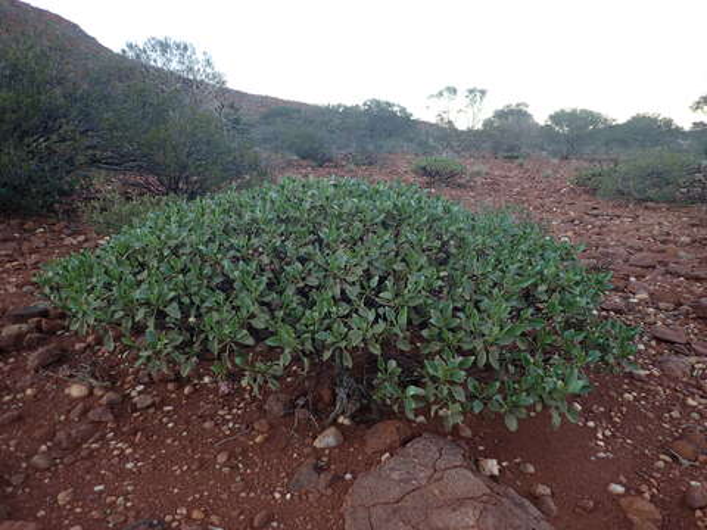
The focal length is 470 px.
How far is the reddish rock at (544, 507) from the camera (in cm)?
174.6
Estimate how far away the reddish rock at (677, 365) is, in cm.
271.9
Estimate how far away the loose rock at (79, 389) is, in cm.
233.2
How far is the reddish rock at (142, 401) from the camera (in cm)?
227.1
